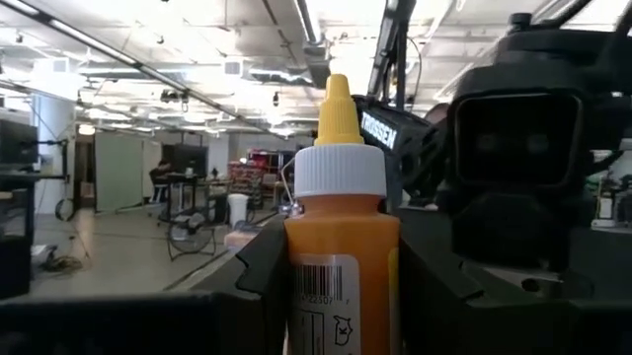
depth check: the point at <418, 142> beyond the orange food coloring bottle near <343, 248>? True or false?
true
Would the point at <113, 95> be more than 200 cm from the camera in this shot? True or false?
true
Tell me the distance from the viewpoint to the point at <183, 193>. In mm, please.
5313 mm
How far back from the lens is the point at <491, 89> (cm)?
13.0 cm
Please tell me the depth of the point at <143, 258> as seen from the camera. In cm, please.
360.2 cm
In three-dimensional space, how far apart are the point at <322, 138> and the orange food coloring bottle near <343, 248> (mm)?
32 mm
